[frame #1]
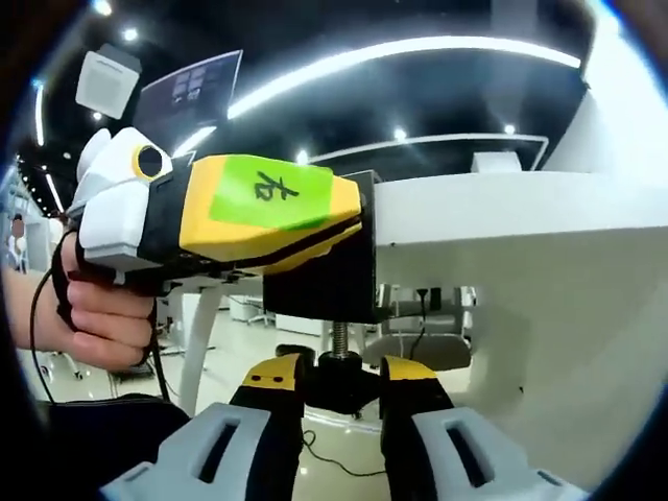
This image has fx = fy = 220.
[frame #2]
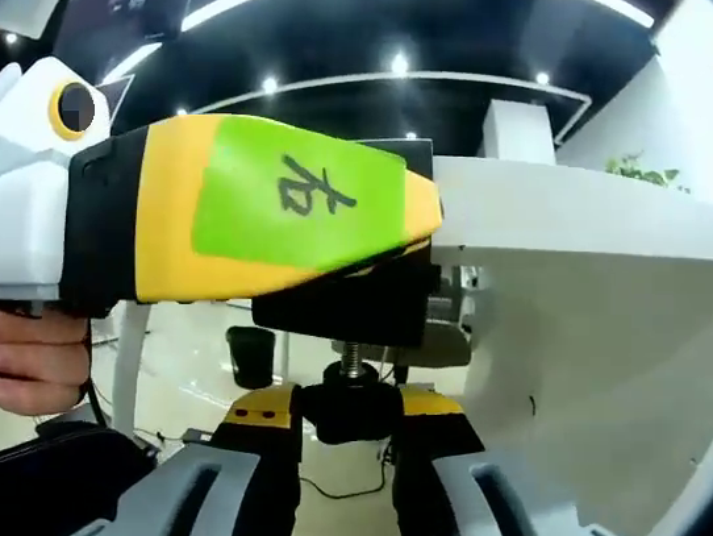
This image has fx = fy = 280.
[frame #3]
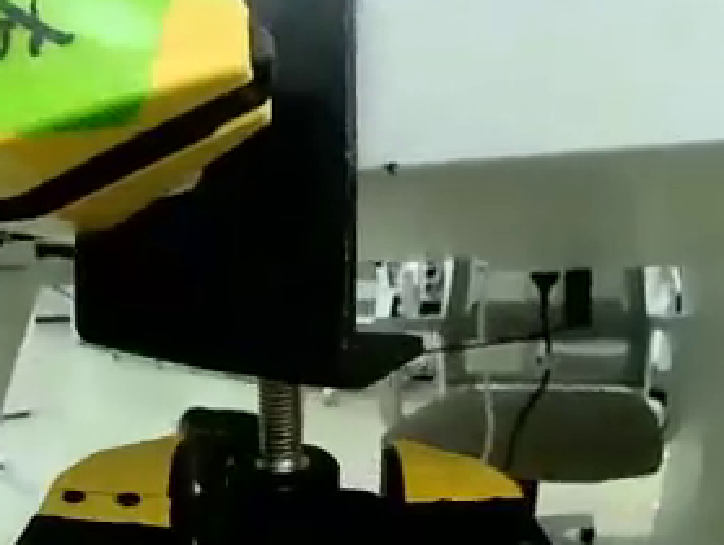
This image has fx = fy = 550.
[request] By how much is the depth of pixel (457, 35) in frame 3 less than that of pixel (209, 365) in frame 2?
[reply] 143.6 cm
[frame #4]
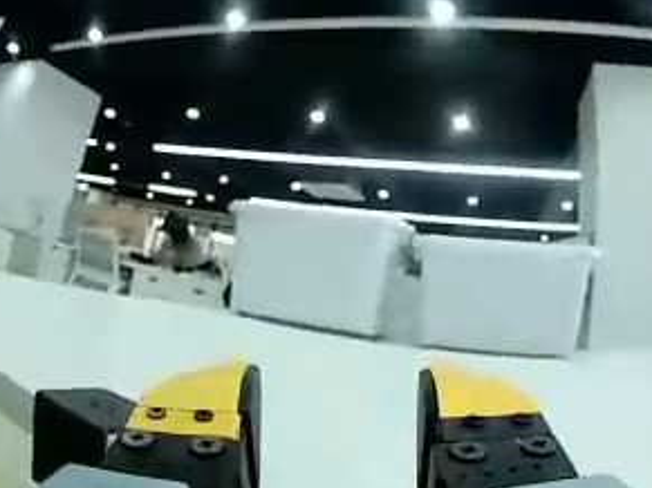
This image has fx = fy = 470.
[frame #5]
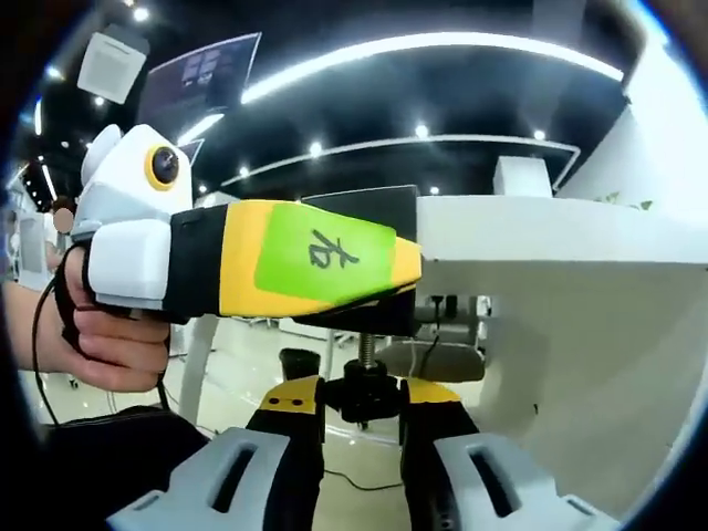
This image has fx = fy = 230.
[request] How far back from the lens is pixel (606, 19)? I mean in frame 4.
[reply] 263.6 cm
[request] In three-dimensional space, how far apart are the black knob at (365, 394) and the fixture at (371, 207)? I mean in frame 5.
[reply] 7.8 cm
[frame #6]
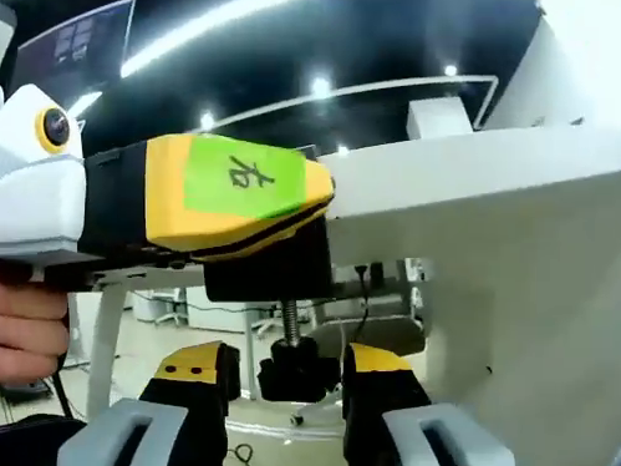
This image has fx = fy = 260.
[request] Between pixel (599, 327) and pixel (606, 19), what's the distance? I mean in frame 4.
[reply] 211.7 cm
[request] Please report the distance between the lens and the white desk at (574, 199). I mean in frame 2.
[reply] 5.8 cm
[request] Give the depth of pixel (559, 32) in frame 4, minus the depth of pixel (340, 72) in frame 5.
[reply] 74.4 cm
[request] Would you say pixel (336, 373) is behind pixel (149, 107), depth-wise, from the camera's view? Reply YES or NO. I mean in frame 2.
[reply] NO
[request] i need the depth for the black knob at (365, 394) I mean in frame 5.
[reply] 9.1 cm
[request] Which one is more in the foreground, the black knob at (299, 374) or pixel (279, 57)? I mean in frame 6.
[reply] the black knob at (299, 374)
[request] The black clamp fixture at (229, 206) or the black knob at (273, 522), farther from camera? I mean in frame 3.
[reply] the black knob
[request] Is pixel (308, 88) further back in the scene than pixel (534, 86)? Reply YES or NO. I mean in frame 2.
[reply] YES
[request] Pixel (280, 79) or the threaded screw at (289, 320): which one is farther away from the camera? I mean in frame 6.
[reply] pixel (280, 79)
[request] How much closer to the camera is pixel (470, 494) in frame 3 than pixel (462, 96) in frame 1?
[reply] 188.3 cm
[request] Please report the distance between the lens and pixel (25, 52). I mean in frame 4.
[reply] 424.9 cm
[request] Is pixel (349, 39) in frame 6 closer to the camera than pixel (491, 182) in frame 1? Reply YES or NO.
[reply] NO
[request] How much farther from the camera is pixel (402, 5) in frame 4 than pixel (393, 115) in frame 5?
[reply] 42.6 cm
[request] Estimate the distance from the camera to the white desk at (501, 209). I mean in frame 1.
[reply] 5.9 cm
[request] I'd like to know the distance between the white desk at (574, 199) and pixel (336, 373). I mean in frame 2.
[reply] 9.7 cm
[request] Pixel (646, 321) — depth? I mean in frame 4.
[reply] 240.4 cm
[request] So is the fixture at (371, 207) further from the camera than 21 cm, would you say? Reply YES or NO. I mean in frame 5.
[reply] NO
